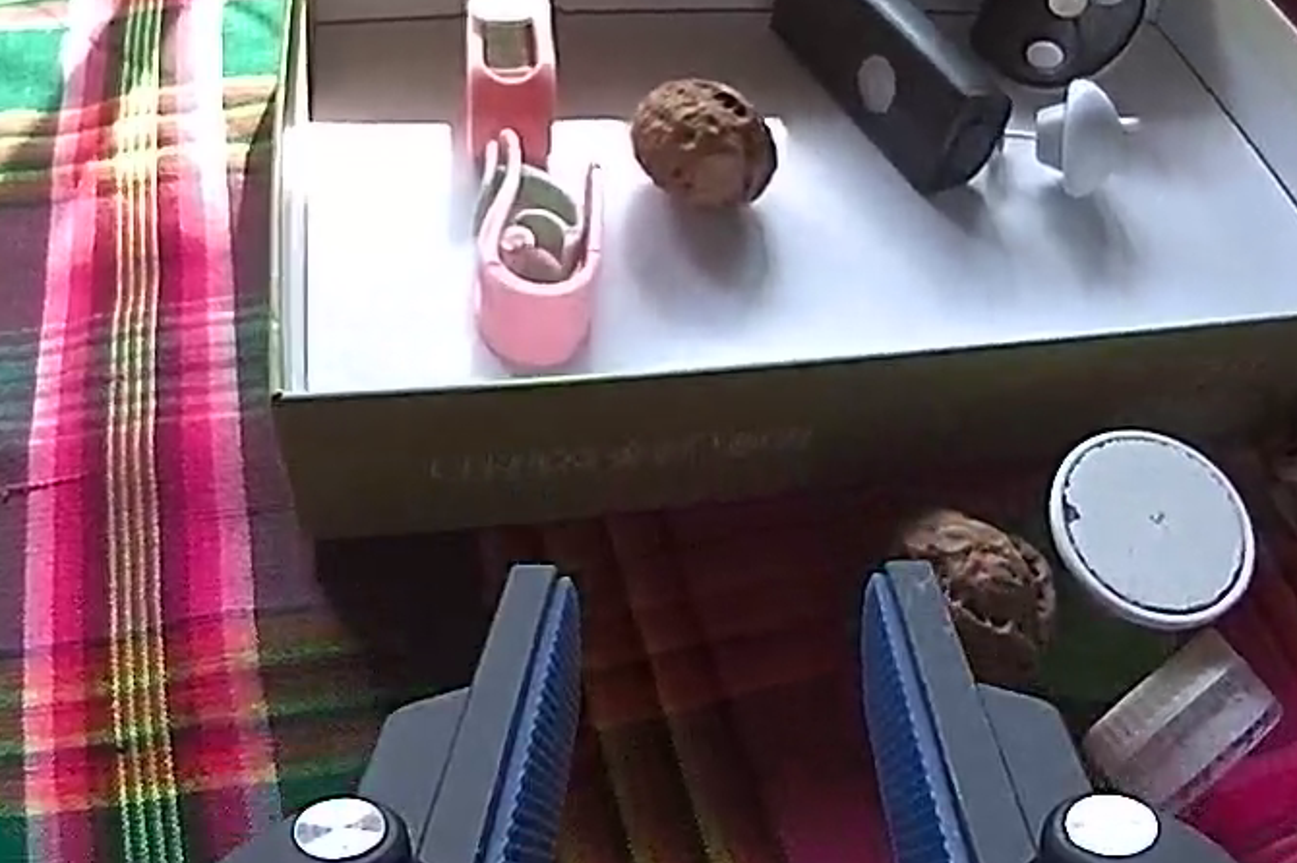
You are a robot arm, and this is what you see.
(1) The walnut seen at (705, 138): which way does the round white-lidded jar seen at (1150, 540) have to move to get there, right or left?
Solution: Left.
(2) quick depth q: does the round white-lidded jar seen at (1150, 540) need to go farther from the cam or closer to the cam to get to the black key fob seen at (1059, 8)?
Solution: Farther.
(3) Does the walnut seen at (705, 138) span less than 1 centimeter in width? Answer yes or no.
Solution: No.
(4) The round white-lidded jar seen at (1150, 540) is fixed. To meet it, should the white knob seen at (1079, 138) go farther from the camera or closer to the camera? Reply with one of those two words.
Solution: Closer.
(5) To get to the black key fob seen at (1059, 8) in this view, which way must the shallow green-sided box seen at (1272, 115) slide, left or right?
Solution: Left.
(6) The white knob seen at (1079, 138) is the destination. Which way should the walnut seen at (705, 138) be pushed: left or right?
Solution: Right.
